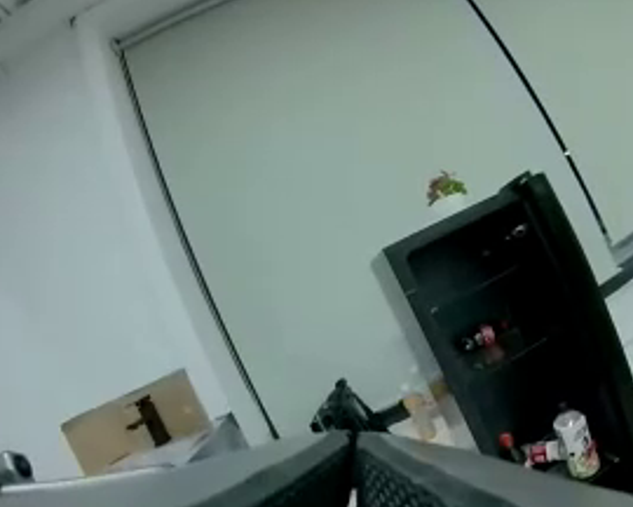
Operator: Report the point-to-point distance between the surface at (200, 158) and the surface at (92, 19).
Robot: 0.96 m.
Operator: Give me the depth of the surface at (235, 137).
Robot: 1.51 m.
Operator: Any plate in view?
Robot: No.
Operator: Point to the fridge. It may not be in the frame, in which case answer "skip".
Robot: (521, 315)
